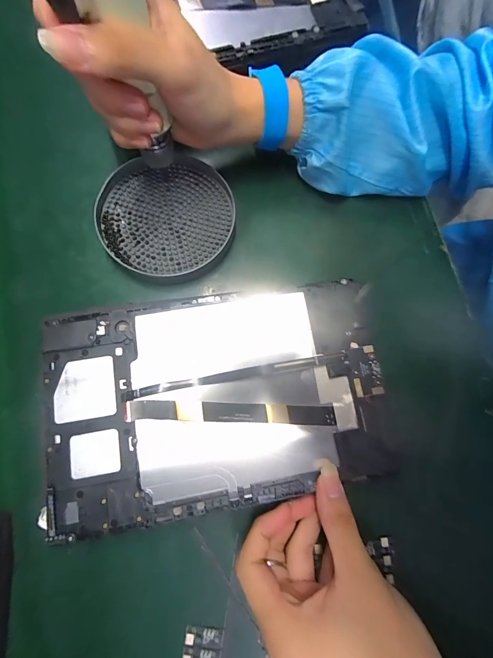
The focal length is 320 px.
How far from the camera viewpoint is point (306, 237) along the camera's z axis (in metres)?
0.30

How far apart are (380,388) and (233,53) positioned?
300 millimetres

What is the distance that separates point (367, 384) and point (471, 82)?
0.25m

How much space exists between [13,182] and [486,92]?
0.41 metres

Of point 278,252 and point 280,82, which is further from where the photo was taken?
point 278,252

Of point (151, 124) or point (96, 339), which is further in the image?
point (96, 339)

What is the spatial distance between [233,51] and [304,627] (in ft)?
1.36

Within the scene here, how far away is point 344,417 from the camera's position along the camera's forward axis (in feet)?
0.77

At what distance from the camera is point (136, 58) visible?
0.558 feet

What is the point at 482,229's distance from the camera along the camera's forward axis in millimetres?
427

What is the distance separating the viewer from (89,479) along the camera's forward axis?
0.22m

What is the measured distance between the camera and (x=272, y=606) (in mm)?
184

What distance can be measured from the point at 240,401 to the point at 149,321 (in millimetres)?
92

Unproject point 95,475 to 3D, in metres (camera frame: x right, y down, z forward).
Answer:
(-0.102, 0.099, 0.220)

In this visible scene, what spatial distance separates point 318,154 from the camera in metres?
0.27

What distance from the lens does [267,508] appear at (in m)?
0.22

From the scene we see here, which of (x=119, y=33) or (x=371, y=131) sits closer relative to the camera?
(x=119, y=33)

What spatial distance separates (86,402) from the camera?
23.2 cm

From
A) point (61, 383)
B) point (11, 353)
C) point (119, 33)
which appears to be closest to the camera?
point (119, 33)

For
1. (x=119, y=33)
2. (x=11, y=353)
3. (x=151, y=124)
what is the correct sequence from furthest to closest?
(x=11, y=353) > (x=151, y=124) > (x=119, y=33)

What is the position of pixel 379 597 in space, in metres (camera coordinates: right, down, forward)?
(0.077, 0.155, 0.181)

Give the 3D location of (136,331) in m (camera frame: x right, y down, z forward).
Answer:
(-0.082, 0.002, 0.243)

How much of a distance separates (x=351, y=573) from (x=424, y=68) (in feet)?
1.15
